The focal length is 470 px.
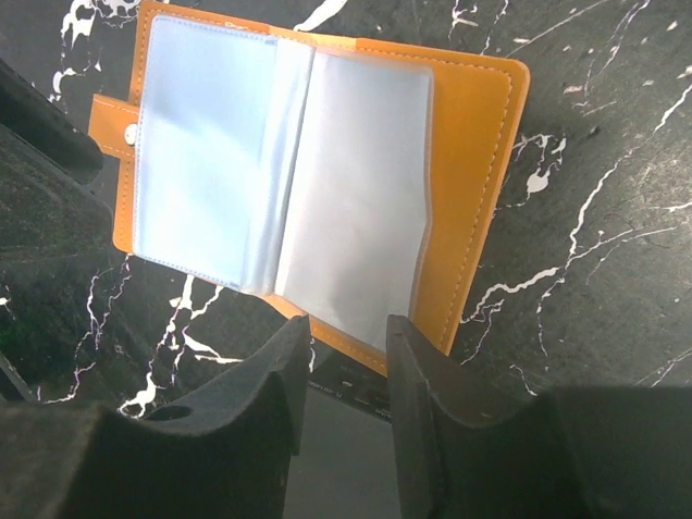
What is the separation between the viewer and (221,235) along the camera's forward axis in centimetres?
18.5

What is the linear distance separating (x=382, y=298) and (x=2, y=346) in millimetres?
265

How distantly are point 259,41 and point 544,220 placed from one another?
11.4cm

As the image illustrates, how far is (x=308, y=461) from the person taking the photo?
0.574 ft

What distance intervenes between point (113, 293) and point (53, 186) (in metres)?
0.148

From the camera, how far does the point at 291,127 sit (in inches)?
6.56

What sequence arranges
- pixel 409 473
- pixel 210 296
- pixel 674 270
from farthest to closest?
pixel 210 296 → pixel 674 270 → pixel 409 473

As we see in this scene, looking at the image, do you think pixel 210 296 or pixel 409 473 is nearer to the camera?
pixel 409 473

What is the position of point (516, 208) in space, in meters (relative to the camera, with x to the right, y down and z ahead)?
(0.055, -0.016, 0.151)

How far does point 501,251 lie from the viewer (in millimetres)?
156

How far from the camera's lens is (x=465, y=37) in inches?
5.79

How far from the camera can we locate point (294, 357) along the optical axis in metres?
0.121

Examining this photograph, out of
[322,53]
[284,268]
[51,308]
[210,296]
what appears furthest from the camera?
[51,308]

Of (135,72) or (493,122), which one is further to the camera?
(135,72)

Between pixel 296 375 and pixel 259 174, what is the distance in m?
0.081

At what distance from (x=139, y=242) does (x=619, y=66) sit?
0.604 feet

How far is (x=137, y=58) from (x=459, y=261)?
0.155m

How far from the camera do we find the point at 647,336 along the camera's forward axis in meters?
0.143

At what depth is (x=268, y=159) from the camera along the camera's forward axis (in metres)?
0.171

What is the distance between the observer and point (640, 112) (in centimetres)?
13.2

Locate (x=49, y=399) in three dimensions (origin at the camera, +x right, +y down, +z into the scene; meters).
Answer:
(-0.178, 0.084, 0.282)

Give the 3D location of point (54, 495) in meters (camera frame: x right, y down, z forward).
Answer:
(-0.020, 0.016, 0.032)

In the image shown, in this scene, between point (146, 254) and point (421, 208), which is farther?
point (146, 254)
